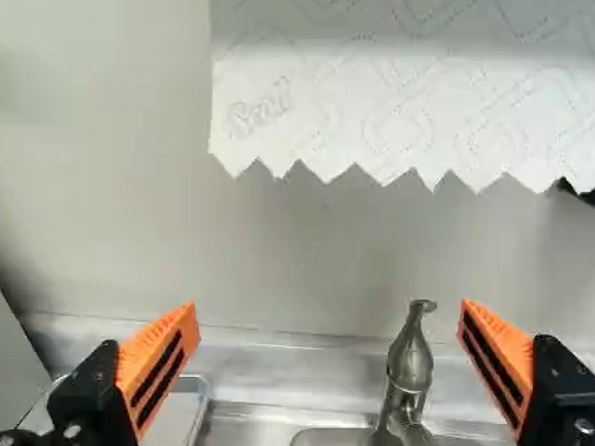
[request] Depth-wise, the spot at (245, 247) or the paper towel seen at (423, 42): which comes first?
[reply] the paper towel seen at (423, 42)
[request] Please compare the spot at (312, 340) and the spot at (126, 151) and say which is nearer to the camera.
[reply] the spot at (126, 151)
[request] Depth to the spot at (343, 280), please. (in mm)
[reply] approx. 425 mm
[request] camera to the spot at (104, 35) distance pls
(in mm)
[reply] approx. 327 mm
